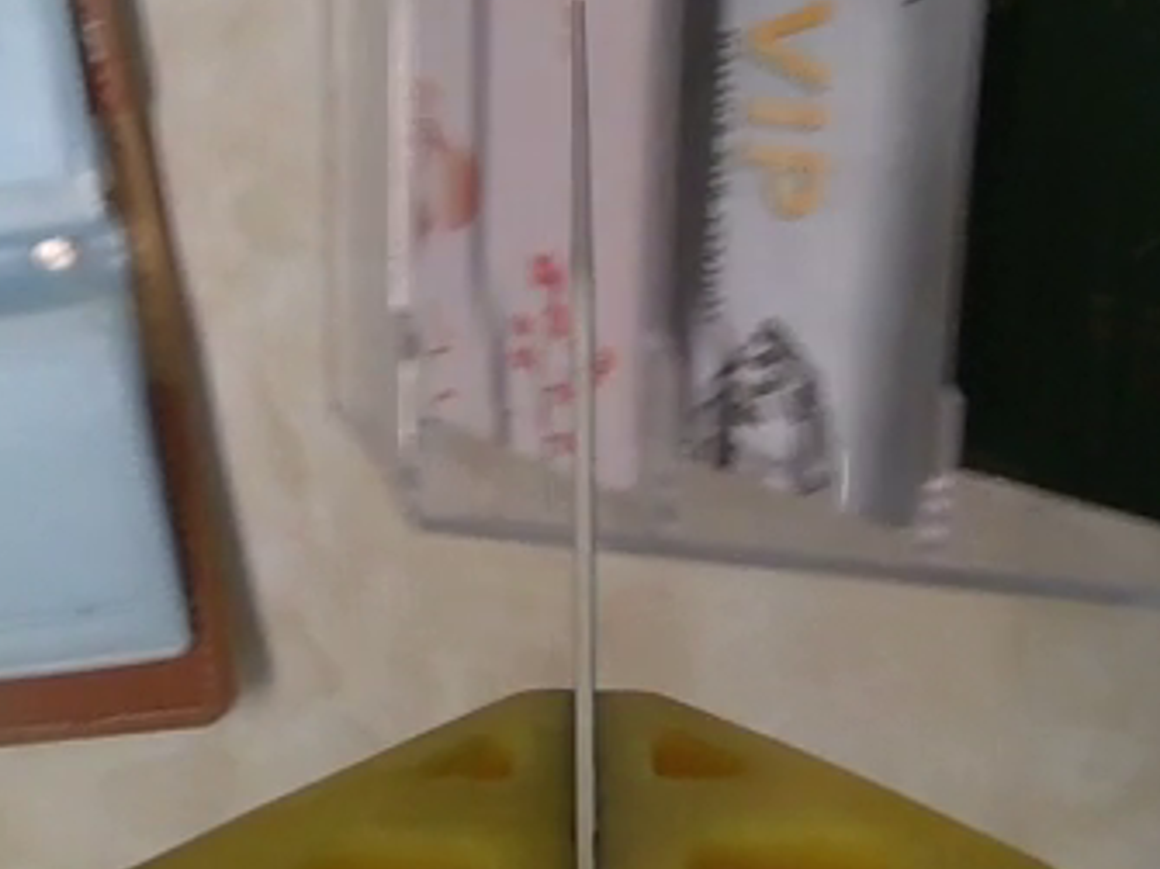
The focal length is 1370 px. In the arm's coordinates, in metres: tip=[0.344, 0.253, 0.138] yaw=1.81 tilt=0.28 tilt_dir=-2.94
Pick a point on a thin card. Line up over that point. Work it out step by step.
Thin card: pixel (628, 167)
Going straight down, the gripper lands at: (576, 398)
Gap right in the image ≈ 0.006 m
Gap up in the image ≈ 0.032 m
Image right, in the arm's axes = (cos(yaw), sin(yaw)) = (cos(1.81), sin(1.81)) = (-0.237, 0.972)
Image up, in the arm's axes = (-sin(yaw), cos(yaw)) = (-0.972, -0.237)
Move = gap right · image right + gap up · image up = 0.006 · (-0.237, 0.972) + 0.032 · (-0.972, -0.237) = (-0.033, -0.002) m
Goal = tip + move = (0.344, 0.253) + (-0.033, -0.002) = (0.311, 0.251) m
Length of the move = √((-0.033)² + (-0.002)²) = 0.033 m
Lined up before moving (within 0.02 m)? 0.033 ≥ 0.02, so no
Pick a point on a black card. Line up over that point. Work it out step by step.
Black card: pixel (1154, 150)
Going straight down, the gripper lands at: (576, 398)
Gap right in the image ≈ 0.065 m
Gap up in the image ≈ 0.036 m
Image right, in the arm's axes = (cos(yaw), sin(yaw)) = (cos(1.81), sin(1.81)) = (-0.237, 0.972)
Image up, in the arm's axes = (-sin(yaw), cos(yaw)) = (-0.972, -0.237)
Move = gap right · image right + gap up · image up = 0.065 · (-0.237, 0.972) + 0.036 · (-0.972, -0.237) = (-0.050, 0.055) m
Goal = tip + move = (0.344, 0.253) + (-0.050, 0.055) = (0.294, 0.308) m
Length of the move = √((-0.050)² + 0.055²) = 0.074 m
Lined up before moving (within 0.02 m)? 0.074 ≥ 0.02, so no
